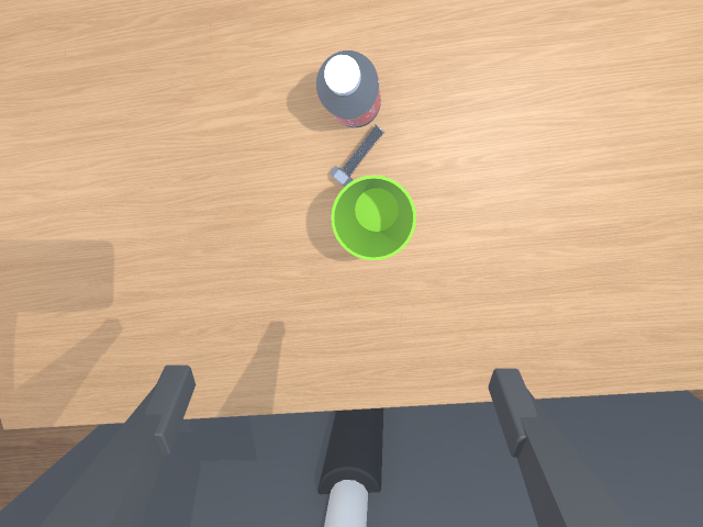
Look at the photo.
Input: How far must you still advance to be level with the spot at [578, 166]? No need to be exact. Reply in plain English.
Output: 352 mm forward.
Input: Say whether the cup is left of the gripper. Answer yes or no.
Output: No.
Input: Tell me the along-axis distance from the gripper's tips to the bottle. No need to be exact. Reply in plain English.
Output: Still 272 mm.
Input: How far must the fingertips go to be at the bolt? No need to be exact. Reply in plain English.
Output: My estimate: 366 mm.
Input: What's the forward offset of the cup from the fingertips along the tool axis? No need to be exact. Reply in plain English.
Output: Something like 346 mm.
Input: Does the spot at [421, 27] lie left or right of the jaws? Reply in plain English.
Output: I'm going with right.
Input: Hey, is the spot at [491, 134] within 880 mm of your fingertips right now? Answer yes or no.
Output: Yes.
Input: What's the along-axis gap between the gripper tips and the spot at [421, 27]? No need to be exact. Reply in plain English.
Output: The spot at [421, 27]: 426 mm.
